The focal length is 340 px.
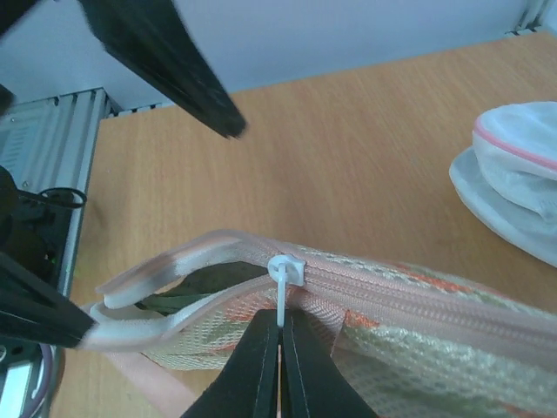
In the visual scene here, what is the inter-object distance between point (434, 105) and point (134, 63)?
415mm

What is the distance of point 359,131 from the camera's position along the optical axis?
1.392ft

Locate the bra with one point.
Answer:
(198, 288)

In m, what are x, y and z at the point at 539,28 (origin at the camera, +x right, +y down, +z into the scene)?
(0.434, -0.294, 0.559)

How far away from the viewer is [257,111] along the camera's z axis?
47.6 centimetres

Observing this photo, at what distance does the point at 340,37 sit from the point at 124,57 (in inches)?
20.79

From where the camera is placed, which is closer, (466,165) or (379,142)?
(466,165)

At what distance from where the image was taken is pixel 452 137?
398 mm

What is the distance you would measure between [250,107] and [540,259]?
14.72 inches

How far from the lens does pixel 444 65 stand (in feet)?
1.564

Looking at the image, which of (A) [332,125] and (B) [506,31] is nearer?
(A) [332,125]

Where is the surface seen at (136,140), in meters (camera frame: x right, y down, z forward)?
(-0.193, -0.091, 0.471)

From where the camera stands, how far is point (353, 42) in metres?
0.569

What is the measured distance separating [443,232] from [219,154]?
27.1 cm

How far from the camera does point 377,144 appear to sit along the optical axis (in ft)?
1.336

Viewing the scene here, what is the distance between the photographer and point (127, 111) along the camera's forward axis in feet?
1.760

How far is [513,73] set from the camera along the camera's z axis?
17.61 inches

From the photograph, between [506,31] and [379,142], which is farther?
[506,31]
